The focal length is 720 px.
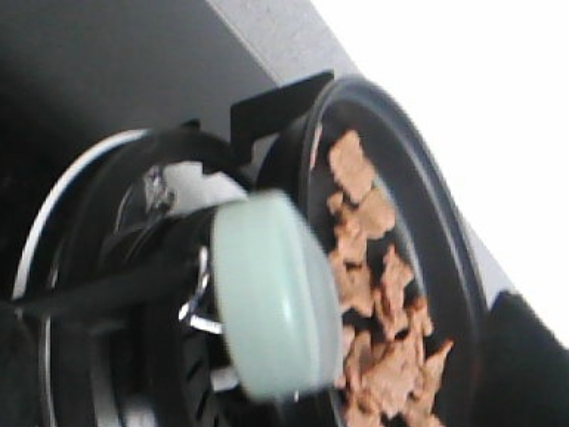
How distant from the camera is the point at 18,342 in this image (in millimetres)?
95

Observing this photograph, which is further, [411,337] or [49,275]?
[411,337]

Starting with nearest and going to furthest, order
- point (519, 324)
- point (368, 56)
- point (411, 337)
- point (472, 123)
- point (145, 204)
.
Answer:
point (519, 324)
point (145, 204)
point (411, 337)
point (368, 56)
point (472, 123)

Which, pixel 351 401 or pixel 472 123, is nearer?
pixel 351 401

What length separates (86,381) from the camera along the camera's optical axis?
206 millimetres

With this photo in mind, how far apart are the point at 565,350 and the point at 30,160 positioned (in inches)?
7.31

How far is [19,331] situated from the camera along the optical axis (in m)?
0.096

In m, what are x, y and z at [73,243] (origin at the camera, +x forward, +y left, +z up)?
(0.216, 0.063, -0.009)

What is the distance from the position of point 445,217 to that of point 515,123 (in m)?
0.274

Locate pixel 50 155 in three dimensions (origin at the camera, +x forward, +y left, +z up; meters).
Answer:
(0.240, 0.078, 0.019)

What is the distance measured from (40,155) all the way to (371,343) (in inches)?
5.01

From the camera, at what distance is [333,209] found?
0.264 m

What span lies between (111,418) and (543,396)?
0.506 feet

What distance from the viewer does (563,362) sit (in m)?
0.089

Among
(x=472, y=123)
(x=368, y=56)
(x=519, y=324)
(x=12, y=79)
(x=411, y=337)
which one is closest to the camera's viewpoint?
(x=519, y=324)

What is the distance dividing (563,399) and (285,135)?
14.9 cm

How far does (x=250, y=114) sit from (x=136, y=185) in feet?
0.247

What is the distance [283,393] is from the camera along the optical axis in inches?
4.32

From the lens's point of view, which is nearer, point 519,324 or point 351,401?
point 519,324

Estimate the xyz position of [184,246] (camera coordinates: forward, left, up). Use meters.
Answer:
(0.226, 0.031, -0.010)

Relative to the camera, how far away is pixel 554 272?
75.1cm

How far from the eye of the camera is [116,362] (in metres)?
0.219

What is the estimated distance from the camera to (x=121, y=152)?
0.812ft
